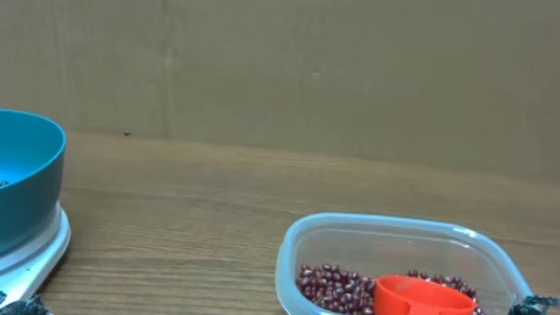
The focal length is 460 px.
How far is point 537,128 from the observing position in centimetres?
59.0

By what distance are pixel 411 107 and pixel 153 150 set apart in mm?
337

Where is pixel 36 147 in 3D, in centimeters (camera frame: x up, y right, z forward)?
(0.9, -21.4, 40.5)

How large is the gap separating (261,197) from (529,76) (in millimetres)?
359

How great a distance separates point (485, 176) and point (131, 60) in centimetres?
48.7

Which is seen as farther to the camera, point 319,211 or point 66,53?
point 66,53

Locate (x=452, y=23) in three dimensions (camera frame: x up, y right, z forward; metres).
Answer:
(0.158, 0.203, 0.545)

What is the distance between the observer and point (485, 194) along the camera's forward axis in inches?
22.13

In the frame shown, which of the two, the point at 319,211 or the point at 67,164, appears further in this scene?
the point at 67,164

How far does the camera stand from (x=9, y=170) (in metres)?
0.415

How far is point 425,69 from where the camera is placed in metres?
0.570

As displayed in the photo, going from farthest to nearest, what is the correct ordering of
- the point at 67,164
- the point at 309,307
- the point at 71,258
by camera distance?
1. the point at 67,164
2. the point at 71,258
3. the point at 309,307

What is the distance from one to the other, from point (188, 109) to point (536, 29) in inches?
17.28

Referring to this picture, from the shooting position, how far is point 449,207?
525 millimetres

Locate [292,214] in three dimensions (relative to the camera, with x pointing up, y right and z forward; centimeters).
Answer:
(-6.0, 1.3, 48.6)

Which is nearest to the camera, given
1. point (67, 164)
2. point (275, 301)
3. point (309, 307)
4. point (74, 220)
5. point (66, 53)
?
point (309, 307)

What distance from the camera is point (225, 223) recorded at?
18.19 inches

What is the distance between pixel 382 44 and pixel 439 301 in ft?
1.114

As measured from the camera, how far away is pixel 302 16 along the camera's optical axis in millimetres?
556

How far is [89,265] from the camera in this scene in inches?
15.26

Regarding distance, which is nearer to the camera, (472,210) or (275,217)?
(275,217)

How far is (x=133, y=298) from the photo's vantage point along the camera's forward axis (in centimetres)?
35.7

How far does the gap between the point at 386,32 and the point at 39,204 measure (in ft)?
1.375
